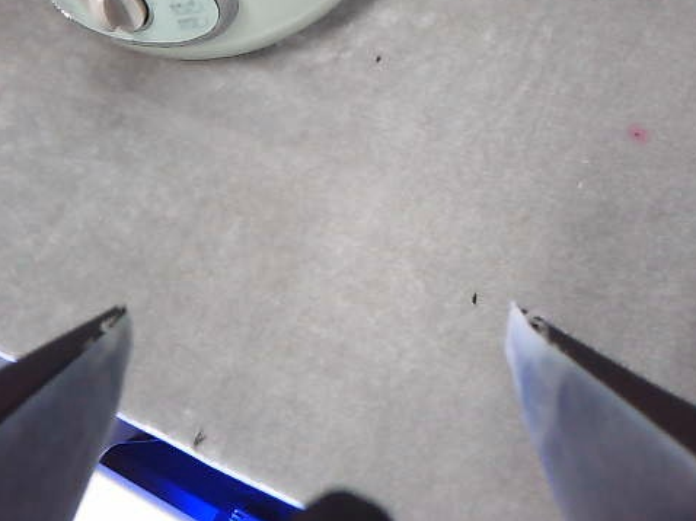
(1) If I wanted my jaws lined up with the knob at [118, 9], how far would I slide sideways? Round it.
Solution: left 11 cm
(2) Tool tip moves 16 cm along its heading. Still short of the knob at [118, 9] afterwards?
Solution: yes
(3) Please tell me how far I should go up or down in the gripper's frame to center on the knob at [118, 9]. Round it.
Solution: up 4 cm
